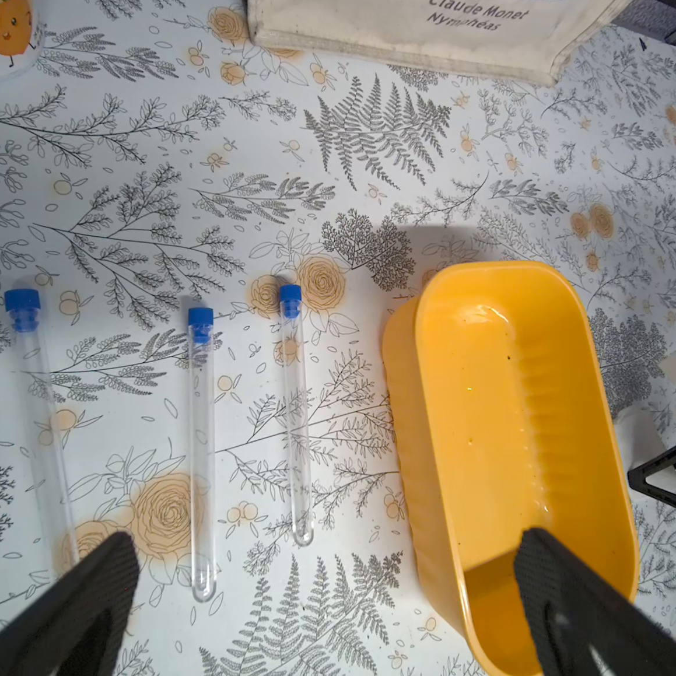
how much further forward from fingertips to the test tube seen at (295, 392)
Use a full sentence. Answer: Only counting the approach direction, the test tube seen at (295, 392) is forward of the fingertip plane by 16 centimetres.
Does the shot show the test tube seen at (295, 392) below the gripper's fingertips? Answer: No.
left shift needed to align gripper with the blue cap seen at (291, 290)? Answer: Yes.
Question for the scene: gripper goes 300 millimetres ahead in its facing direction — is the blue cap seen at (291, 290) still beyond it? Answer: No.
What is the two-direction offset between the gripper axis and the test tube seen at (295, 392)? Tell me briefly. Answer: Go 2 centimetres left and 8 centimetres down.
